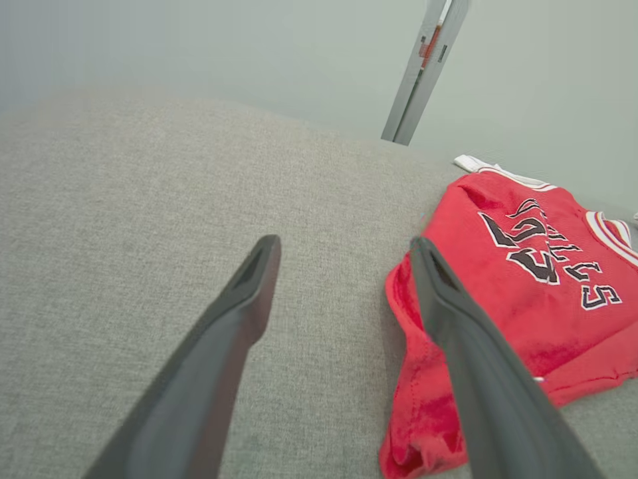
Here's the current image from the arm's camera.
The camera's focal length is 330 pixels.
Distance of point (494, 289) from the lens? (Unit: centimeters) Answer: approx. 23.4 cm
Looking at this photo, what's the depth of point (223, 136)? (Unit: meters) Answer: approx. 0.356 m
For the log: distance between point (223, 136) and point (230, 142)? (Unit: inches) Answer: approx. 0.7 in
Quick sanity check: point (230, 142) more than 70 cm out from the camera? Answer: no
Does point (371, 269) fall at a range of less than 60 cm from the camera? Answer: yes
